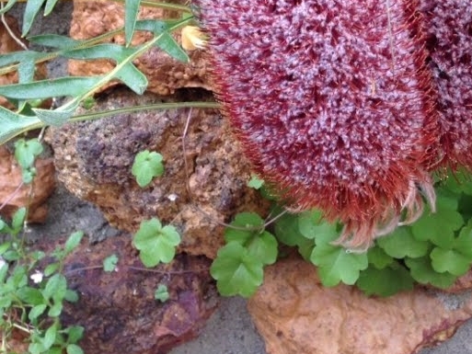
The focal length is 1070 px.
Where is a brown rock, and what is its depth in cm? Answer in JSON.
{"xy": [185, 164], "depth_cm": 53.8}
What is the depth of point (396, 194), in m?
0.419
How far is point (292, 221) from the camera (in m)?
0.544
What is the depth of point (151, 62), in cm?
52.6
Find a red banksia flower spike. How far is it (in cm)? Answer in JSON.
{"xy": [314, 42], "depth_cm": 38.3}
